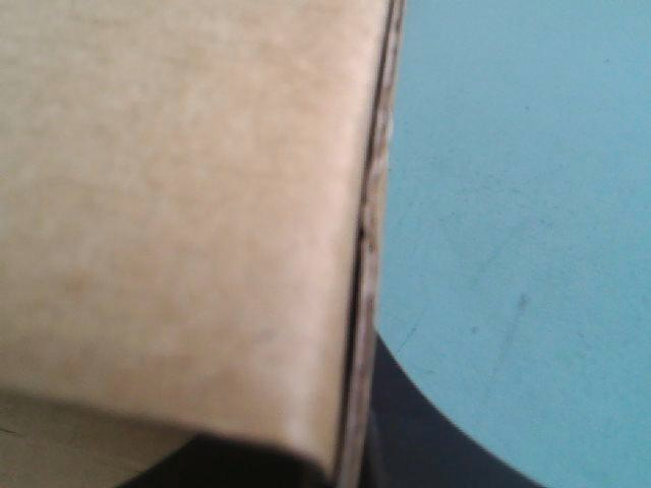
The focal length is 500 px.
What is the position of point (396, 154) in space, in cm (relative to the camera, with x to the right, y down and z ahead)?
(4.9, -4.5, 33.9)

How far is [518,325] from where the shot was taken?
1.007 ft

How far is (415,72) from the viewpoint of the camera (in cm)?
36.4

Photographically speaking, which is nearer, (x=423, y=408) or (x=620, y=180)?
(x=423, y=408)

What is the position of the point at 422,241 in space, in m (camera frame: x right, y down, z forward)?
(0.062, 0.013, 0.319)

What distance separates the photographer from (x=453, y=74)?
0.367 metres

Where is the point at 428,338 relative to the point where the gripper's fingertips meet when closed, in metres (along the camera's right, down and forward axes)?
(0.060, 0.037, 0.176)

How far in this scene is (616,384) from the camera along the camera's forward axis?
301 millimetres

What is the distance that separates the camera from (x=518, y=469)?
27.8cm

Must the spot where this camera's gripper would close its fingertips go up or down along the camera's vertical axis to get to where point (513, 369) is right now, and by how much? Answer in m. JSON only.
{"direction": "down", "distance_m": 0.055}

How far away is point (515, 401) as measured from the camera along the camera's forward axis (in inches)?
11.46

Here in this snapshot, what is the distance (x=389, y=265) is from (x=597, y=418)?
14.7 cm

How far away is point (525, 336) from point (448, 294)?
5.2 centimetres

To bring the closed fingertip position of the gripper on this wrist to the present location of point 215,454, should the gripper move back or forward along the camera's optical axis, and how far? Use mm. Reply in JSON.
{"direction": "back", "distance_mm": 54}

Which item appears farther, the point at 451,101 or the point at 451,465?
the point at 451,101

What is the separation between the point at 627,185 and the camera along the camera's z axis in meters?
0.351

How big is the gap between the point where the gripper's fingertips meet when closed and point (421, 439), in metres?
0.053

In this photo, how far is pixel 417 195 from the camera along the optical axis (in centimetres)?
33.0

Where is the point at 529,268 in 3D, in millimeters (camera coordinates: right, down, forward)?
(130, 31, 321)

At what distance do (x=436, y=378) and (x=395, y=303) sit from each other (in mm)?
48

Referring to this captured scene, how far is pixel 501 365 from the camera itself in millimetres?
297

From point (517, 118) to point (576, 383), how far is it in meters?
0.180

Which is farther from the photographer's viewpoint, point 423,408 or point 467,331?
point 467,331

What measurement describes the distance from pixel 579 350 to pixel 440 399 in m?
0.093

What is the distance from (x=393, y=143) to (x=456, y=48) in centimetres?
9.8
